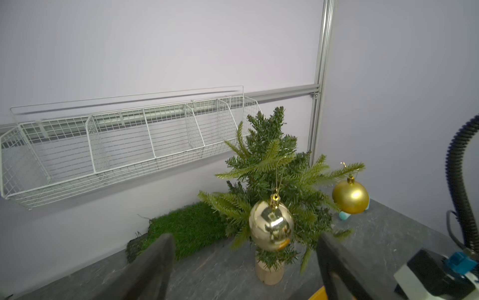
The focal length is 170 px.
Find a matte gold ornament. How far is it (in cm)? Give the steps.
Position in the image: (350, 193)
Opposite edges: (339, 206), (363, 186)
Size in the image = sqrt((363 - 339)^2 + (206 - 186)^2) = 31 px
Real size ≈ 5.2 cm
Depth = focal length * real size / size in the image = 170 * 5.2 / 31 = 28.5 cm
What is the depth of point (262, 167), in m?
0.246
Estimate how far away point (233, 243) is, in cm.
29.6
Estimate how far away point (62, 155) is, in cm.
42.2
